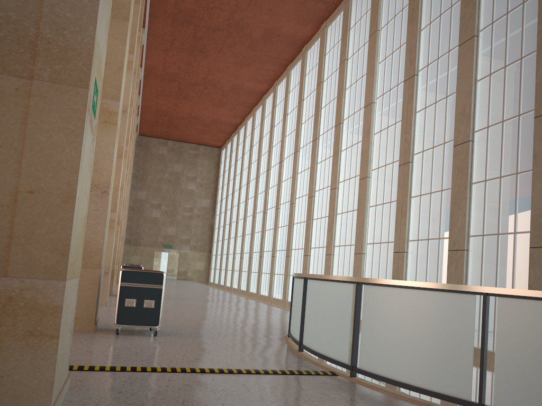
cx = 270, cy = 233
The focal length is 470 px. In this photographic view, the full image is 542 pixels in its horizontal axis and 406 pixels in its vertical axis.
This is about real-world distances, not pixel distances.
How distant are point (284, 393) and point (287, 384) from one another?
0.55m

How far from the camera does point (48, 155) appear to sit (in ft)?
16.1

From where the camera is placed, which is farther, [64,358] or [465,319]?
[465,319]

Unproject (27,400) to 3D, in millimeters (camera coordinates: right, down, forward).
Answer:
(-2448, 1677, 4704)

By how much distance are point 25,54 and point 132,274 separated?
22.0 ft

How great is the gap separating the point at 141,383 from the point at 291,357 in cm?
387

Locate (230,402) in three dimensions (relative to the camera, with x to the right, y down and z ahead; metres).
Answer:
(-0.52, 2.19, 6.07)

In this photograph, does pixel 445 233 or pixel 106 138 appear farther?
pixel 445 233

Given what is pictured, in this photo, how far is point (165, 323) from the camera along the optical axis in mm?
13647

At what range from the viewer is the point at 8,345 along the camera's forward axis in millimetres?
4685

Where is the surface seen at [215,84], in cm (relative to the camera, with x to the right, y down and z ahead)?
(-471, -1272, 3985)

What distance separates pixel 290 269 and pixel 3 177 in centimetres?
2606

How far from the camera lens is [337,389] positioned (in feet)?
23.9

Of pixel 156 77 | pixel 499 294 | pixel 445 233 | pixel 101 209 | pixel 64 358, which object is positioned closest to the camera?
pixel 64 358

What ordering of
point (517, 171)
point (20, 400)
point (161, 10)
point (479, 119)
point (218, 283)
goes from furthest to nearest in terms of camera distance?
point (218, 283), point (161, 10), point (479, 119), point (517, 171), point (20, 400)

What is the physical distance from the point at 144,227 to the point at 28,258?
178 ft

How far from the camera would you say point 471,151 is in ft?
48.9

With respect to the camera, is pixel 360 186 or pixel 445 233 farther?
pixel 360 186

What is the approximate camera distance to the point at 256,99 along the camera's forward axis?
42.6 metres

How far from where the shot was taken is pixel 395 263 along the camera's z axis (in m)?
18.3

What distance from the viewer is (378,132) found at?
21018 mm

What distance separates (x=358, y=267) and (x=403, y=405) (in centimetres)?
1480

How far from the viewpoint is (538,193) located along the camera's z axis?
1219 centimetres
